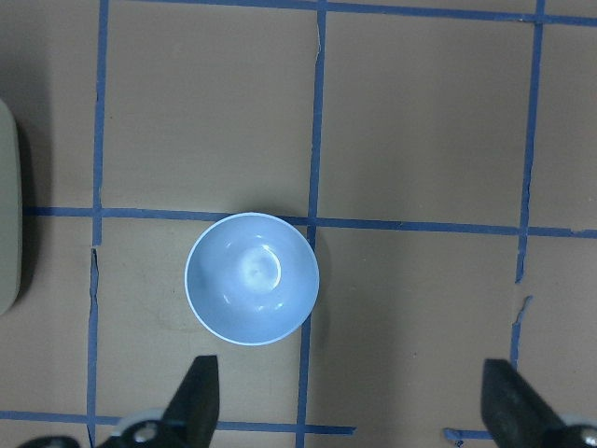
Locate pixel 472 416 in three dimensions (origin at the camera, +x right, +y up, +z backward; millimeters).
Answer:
(201, -223, -505)

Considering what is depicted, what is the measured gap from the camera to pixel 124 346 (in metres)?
0.501

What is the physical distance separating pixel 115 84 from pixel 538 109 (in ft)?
1.562

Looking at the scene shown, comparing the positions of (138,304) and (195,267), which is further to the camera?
(138,304)

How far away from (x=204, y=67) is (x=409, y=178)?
26.1cm

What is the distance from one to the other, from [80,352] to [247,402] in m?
0.202

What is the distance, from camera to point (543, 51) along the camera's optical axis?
482 millimetres

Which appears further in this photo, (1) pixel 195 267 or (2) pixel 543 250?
(2) pixel 543 250

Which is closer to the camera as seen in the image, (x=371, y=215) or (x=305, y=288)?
(x=305, y=288)

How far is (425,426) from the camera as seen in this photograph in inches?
19.92

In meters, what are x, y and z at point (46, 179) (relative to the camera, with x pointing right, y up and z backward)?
(-0.289, 0.052, -0.490)

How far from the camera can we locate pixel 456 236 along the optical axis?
493 mm

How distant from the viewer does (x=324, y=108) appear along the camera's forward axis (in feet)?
1.595

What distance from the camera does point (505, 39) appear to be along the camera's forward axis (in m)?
0.482

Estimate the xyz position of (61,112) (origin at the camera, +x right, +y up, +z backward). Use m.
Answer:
(-0.270, 0.128, -0.486)

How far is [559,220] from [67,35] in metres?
0.592

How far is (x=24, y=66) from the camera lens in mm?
483

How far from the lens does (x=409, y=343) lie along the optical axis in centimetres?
50.0

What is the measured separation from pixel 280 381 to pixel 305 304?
0.375 ft

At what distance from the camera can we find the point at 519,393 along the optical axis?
12.1 cm

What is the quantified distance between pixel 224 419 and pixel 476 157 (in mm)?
419
